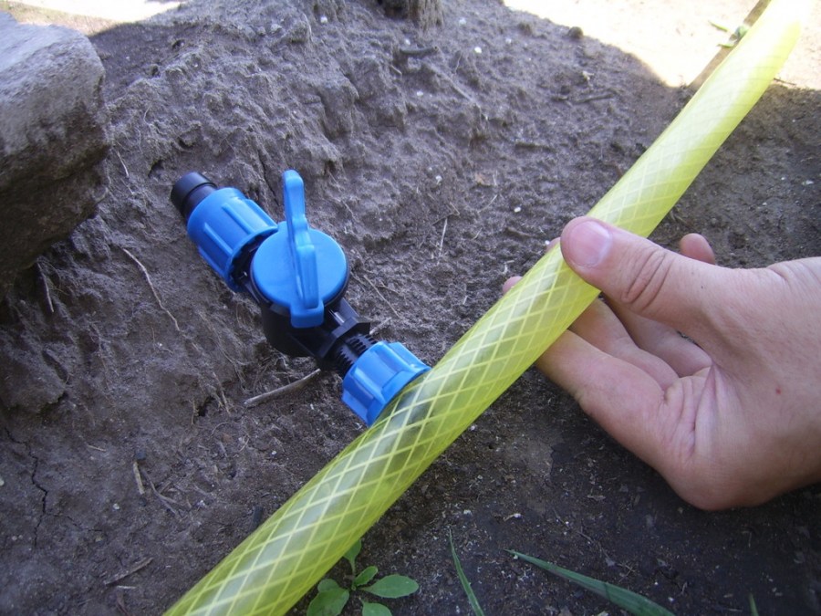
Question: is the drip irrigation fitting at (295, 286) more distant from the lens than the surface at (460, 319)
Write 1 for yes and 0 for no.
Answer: 0

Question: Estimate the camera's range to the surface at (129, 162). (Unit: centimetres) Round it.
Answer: 31 cm.

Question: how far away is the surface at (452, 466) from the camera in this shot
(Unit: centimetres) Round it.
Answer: 28 cm.

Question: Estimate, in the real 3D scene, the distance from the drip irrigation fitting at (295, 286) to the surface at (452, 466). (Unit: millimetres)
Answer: 78 mm.

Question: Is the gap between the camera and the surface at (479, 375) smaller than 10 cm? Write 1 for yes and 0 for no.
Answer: 0

